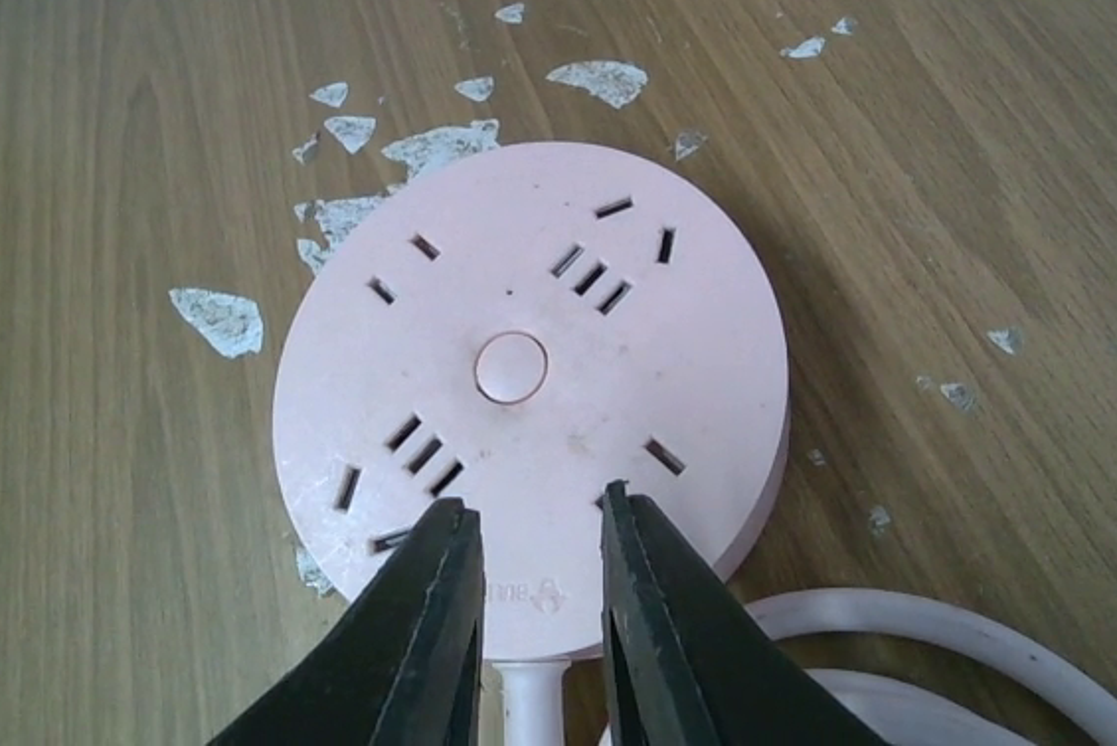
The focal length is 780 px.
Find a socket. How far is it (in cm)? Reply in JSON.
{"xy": [568, 335], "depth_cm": 14.5}
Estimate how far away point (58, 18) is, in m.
0.287
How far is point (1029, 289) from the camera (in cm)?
15.4
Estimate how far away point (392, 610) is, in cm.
6.5
